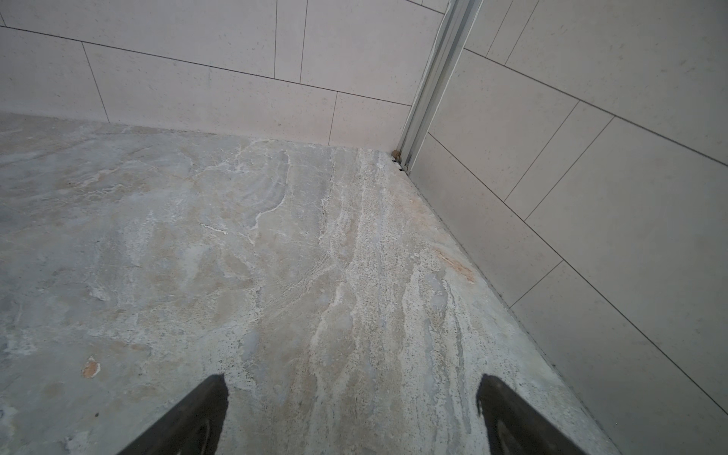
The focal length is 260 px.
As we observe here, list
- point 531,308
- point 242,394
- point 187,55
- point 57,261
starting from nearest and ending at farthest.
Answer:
point 242,394, point 57,261, point 531,308, point 187,55

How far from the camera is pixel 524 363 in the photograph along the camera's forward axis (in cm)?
22.3

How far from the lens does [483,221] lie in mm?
364

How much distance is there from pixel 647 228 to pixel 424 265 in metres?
0.186

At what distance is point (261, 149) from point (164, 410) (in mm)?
315

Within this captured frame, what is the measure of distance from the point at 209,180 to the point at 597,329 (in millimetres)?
431

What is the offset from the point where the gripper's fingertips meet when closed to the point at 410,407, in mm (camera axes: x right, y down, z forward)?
(41, 56, 82)

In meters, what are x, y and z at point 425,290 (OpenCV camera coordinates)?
(0.072, 0.046, 0.254)

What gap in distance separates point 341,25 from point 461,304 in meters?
0.377

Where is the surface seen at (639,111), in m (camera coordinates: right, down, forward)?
(0.244, -0.104, 0.218)

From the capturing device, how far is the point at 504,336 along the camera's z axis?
0.238m

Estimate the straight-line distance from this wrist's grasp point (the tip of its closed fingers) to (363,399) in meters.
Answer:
0.093

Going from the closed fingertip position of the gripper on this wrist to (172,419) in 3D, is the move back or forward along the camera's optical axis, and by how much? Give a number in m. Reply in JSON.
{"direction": "back", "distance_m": 0.022}

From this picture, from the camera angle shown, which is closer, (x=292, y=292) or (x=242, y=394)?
(x=242, y=394)

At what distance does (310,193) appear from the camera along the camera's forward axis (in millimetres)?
326

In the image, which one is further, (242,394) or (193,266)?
(193,266)

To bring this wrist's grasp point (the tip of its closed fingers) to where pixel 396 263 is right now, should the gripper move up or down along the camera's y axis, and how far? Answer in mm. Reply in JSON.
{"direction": "up", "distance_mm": 28}

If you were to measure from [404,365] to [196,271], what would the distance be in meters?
0.180

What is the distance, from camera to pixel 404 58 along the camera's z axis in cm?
40.8

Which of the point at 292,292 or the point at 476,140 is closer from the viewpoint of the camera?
the point at 292,292

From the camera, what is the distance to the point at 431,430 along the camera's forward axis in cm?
16.9

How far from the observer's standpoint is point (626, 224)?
0.227 metres

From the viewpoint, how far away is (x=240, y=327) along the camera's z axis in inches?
7.34

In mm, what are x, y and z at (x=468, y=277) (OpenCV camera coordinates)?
(128, 38, 283)

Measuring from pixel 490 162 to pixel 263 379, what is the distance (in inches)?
14.14

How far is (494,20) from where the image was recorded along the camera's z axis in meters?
0.341

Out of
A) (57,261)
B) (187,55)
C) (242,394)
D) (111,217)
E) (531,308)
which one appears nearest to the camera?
(242,394)
